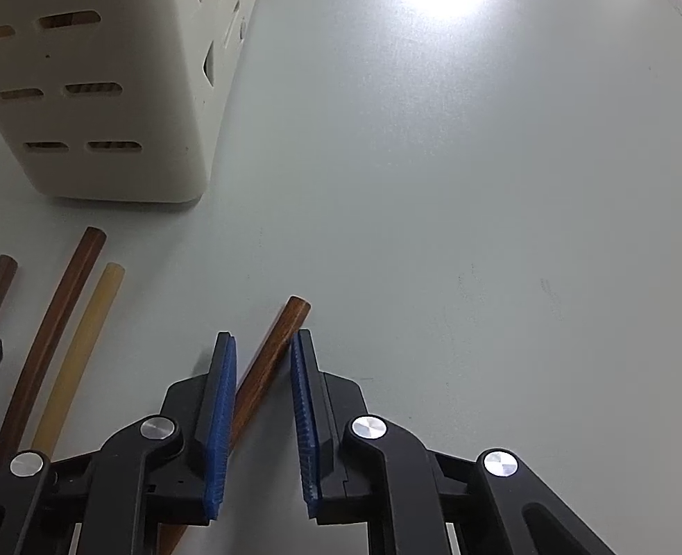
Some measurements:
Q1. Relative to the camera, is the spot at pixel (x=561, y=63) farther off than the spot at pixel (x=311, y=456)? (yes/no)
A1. Yes

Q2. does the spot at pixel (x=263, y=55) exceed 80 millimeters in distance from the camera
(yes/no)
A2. Yes

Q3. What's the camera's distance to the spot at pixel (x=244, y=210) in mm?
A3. 123 millimeters from the camera.

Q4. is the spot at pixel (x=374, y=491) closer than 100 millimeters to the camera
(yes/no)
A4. Yes

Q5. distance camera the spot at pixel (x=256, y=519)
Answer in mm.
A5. The depth is 90 millimeters.

